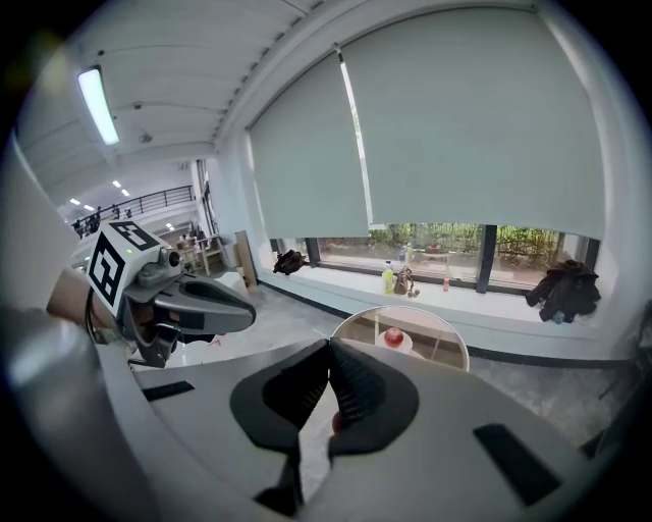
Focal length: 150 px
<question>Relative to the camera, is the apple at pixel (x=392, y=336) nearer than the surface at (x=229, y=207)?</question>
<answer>yep</answer>
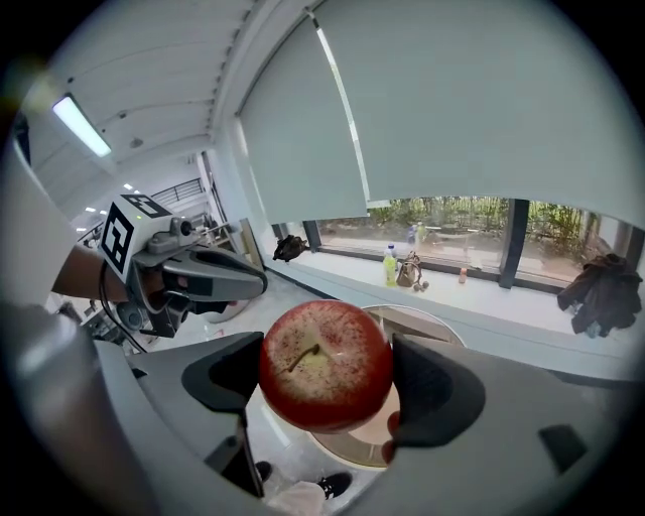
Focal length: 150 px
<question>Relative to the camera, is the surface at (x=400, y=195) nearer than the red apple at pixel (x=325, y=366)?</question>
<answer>nope</answer>
